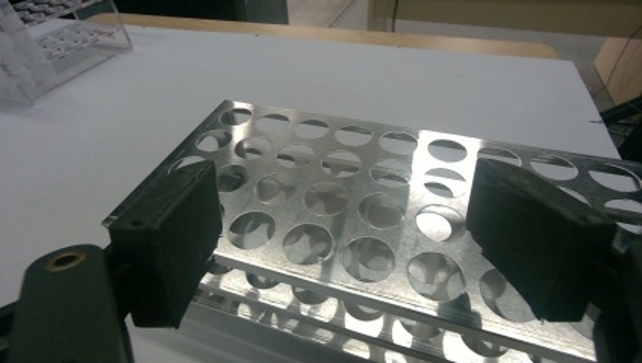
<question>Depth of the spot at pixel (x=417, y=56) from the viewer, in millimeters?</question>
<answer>397 millimeters.</answer>
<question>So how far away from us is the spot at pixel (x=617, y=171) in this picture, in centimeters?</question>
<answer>14.5 centimeters.</answer>
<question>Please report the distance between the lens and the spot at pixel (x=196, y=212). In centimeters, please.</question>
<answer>8.2 centimeters.</answer>
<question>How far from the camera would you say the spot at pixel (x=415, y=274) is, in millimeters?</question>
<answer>114 millimeters.</answer>
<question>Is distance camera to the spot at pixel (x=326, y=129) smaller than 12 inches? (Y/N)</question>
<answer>Y.</answer>
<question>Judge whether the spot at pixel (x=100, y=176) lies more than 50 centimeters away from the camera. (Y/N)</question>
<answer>N.</answer>
